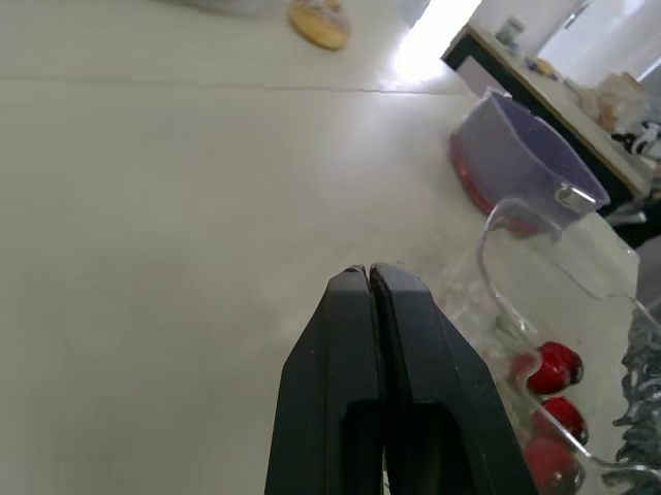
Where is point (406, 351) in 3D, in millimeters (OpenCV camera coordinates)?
(12, 16, 63)

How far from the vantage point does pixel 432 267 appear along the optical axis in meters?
0.297

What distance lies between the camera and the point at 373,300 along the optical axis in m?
0.078

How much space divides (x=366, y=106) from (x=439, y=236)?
0.568ft

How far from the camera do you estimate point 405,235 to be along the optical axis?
1.006 ft

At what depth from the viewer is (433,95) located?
0.578 meters

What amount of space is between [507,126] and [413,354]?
0.395 m

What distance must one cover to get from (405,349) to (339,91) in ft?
1.279

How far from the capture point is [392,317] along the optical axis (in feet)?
0.230

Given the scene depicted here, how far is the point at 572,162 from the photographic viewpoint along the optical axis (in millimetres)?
484

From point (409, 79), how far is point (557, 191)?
0.271 metres

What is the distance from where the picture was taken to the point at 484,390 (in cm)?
6.3

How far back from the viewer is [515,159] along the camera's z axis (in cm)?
38.6

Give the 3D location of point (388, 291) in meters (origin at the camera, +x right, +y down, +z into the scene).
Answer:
(0.011, 0.008, 0.076)

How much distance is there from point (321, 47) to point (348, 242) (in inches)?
11.71

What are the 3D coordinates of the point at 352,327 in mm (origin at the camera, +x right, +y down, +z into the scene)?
(4, 14, 69)

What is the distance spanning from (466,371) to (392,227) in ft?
0.802

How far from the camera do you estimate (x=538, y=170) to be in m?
0.381
